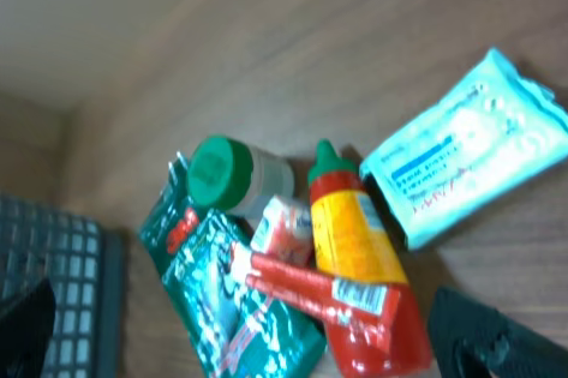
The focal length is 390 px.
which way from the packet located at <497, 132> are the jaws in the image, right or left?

Left.

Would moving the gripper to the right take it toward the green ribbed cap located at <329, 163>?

Yes.

